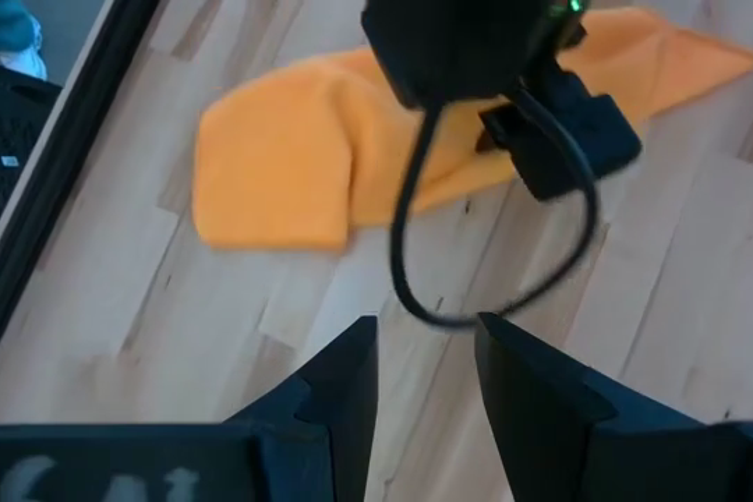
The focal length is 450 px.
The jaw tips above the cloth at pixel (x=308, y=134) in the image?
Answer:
no
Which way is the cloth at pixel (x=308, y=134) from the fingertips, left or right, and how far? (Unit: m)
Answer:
0.066 to the left
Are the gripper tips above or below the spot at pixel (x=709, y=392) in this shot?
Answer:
above
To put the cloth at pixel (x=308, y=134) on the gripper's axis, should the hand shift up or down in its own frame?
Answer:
up
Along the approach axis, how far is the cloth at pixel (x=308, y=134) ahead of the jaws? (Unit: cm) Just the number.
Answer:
25.3
